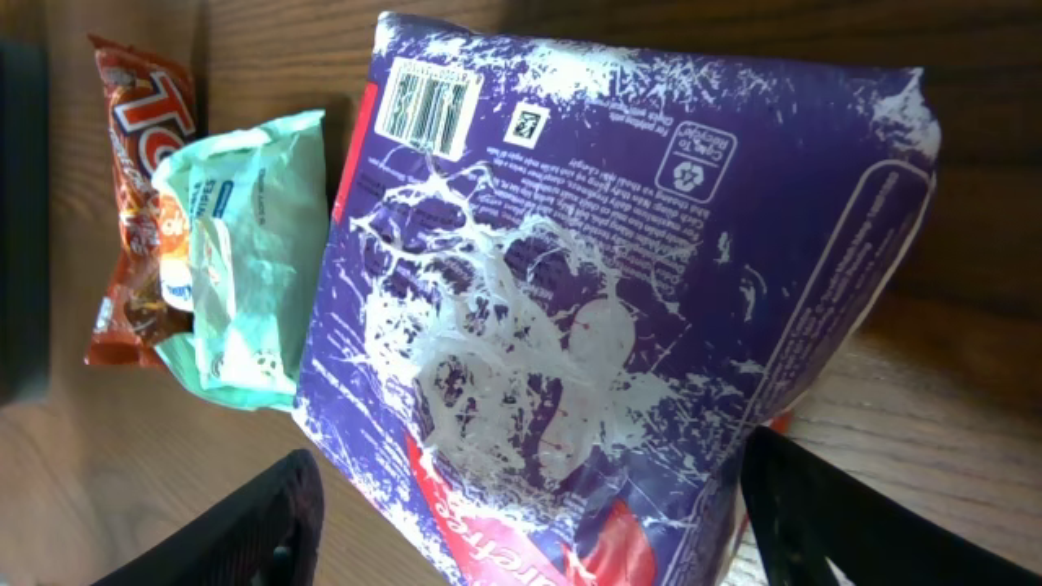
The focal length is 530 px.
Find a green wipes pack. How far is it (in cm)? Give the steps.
Pixel: (240, 184)
Opposite edges: (238, 131), (246, 408)
Size in pixels = √((246 − 238)² + (408 − 131)²) = 277 px
Physical size ≈ 11.1 cm
Depth = focal length × physical size ÷ size in pixels = 530 × 11.1 ÷ 277 = 21.2 cm
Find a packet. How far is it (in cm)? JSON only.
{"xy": [627, 214], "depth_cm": 8.9}
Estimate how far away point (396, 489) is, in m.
0.125
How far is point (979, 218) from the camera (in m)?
0.106
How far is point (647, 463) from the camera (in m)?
0.089
